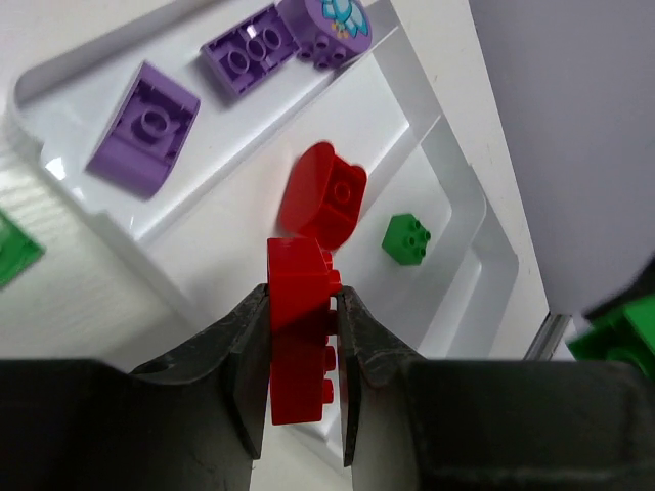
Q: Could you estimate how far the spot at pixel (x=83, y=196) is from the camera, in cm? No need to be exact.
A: 19 centimeters.
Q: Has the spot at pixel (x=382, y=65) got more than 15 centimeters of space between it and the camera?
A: Yes.
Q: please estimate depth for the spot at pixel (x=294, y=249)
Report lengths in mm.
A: 145 millimeters.
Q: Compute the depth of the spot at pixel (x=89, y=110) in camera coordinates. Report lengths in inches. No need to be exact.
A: 8 inches.
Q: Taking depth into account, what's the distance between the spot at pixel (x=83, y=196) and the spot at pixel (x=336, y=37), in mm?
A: 184 millimeters.
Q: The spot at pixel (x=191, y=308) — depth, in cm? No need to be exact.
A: 22 centimeters.
